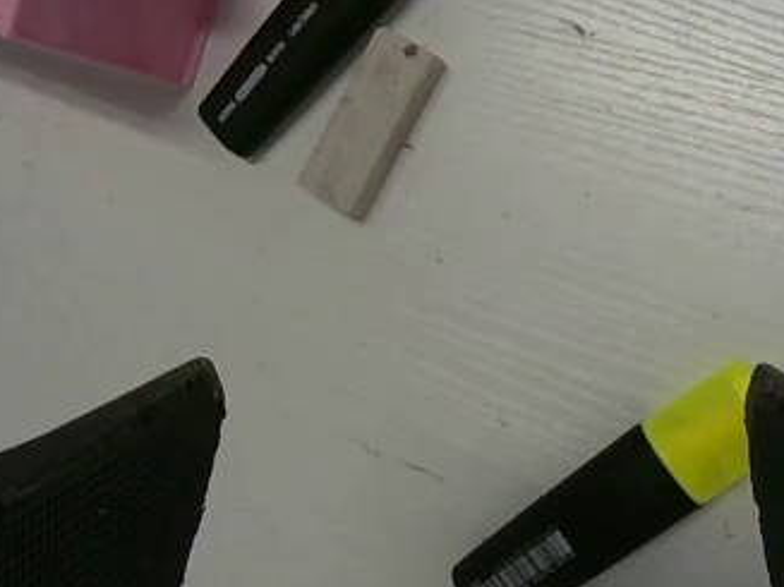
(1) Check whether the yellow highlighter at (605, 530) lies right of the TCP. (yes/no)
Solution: yes
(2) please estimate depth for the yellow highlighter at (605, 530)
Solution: 10.0 inches
